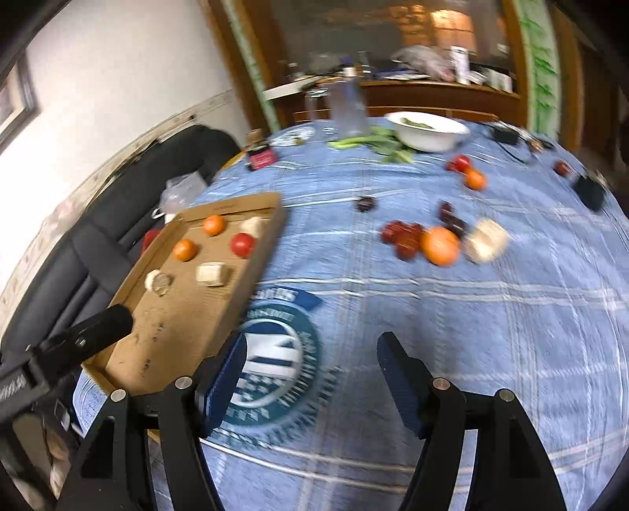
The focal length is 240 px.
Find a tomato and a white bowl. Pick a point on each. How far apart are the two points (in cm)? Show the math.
Tomato: pixel (243, 243), depth: about 26.9 cm
White bowl: pixel (437, 139), depth: about 31.8 cm
Difference in the image plane: about 34.6 cm
Depth difference = 31.8 - 26.9 = 4.9 cm
Total distance = sqrt(difference in the image plane^2 + depth difference^2) = sqrt(34.6^2 + 4.9^2) = 34.9 cm
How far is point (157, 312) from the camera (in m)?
0.259
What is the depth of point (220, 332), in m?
0.191
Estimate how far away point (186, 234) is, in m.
0.371
